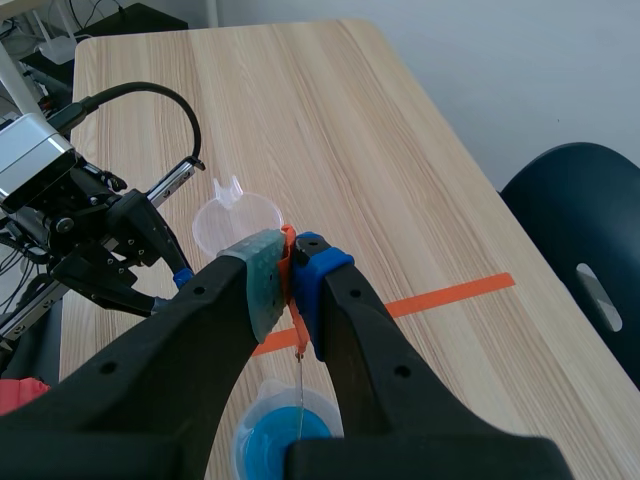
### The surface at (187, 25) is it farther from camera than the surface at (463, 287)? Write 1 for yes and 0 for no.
1

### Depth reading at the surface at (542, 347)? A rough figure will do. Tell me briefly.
The surface at (542, 347) sits about 0.46 meters away.

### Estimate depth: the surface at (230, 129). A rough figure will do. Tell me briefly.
Its depth is about 0.62 meters.

